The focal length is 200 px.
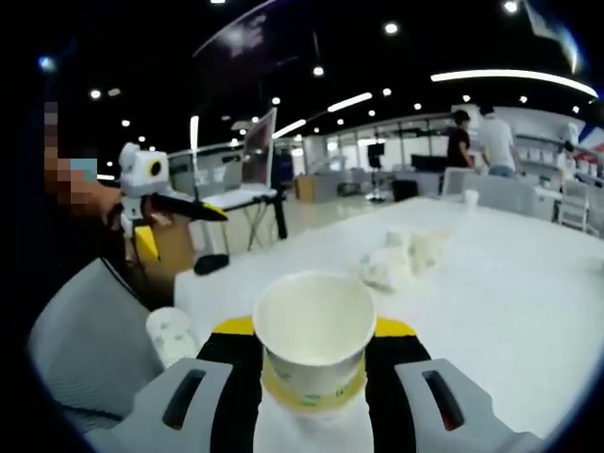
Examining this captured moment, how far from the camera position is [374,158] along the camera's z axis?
4.487m

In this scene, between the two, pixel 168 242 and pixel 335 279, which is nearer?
pixel 335 279

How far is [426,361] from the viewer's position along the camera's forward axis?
0.181 ft

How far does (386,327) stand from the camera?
0.087m

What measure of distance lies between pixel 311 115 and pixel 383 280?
567.1 centimetres

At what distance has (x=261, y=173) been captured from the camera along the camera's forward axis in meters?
0.569

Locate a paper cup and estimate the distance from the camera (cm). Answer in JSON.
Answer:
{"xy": [313, 330], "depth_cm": 7.9}

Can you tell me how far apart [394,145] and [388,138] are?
283 mm

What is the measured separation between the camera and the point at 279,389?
92 mm

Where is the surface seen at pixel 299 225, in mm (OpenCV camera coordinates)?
(-225, -88, 3703)

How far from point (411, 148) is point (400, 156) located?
391mm

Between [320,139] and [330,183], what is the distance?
53.77 inches

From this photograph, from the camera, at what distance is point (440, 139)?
165.23 inches

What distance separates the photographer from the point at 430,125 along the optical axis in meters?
4.246

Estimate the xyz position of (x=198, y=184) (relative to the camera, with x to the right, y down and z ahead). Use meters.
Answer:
(-3.307, -1.327, 5.087)

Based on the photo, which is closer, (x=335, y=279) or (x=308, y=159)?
(x=335, y=279)

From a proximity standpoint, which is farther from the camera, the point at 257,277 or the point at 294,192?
the point at 294,192

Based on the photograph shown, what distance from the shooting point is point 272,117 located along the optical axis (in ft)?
1.662
